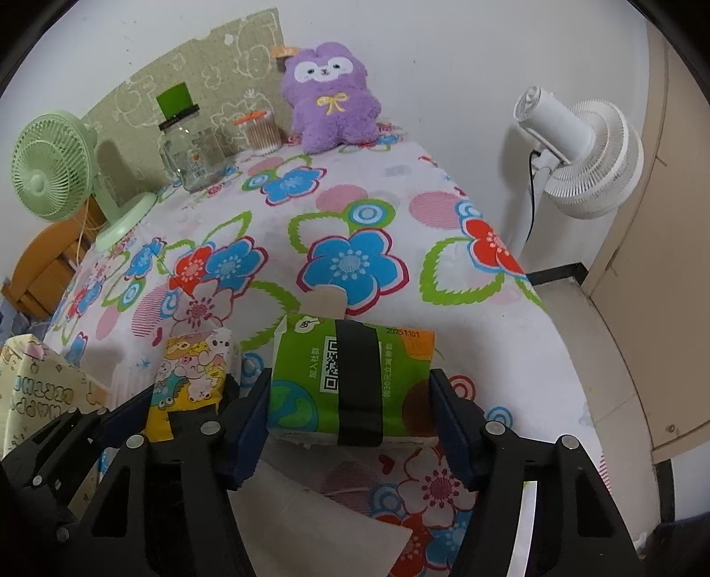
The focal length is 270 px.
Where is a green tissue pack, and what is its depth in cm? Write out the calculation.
Location: (311, 377)
Endpoints: (272, 375), (427, 389)
Apparent size = sqrt((427 - 272)^2 + (389 - 375)^2) = 156 px
Actual size ≈ 6.2 cm
Distance from the camera = focal length * actual size / apparent size = 270 * 6.2 / 156 = 10.7 cm
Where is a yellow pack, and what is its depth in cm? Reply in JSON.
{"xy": [191, 373], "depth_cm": 12.6}
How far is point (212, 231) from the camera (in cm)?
27.5
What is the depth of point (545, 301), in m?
0.95
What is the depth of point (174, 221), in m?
0.32
